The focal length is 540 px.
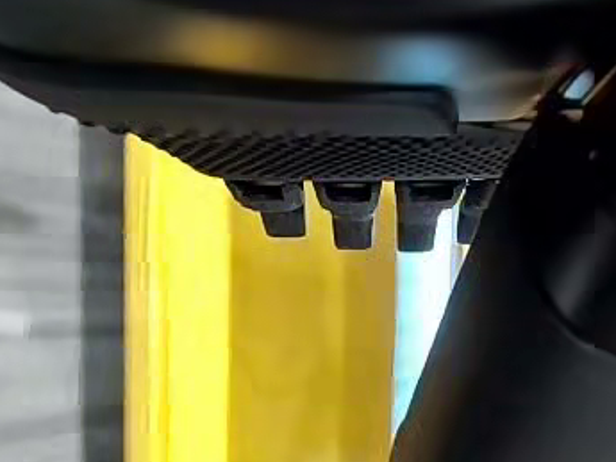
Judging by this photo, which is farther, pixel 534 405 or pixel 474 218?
pixel 474 218

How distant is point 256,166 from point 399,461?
0.179 feet

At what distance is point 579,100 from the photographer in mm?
54

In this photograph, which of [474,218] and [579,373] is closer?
[579,373]

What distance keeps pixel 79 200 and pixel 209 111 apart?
0.69 meters

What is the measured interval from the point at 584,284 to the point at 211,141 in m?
0.06

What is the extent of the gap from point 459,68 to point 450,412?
4.0cm

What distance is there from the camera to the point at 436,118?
61 mm

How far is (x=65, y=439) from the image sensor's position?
67.3 cm

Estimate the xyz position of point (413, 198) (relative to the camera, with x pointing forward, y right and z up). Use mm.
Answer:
(136, 27, 8)

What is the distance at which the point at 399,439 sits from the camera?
0.251ft

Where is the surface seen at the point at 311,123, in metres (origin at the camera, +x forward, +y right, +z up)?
(0.067, 0.001, 0.013)

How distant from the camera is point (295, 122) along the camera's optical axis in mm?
67

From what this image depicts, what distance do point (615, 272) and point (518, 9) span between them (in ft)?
0.08

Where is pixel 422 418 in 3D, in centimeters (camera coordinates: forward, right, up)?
(7.0, 1.5, -2.5)

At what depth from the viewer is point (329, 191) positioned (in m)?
0.14

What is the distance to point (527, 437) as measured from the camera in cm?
5.6

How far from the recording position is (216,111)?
0.218 feet

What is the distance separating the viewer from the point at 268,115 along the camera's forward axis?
0.07m

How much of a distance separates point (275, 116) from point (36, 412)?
70.3 cm
